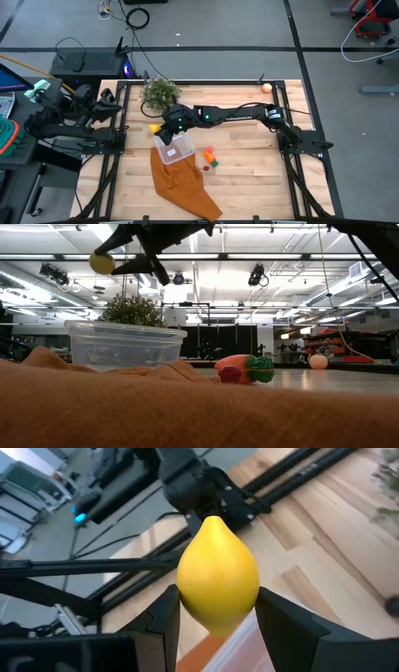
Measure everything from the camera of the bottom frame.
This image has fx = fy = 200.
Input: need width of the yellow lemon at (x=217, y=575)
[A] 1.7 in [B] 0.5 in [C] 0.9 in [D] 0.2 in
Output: A
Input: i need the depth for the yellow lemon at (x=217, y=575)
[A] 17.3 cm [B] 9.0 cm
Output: B
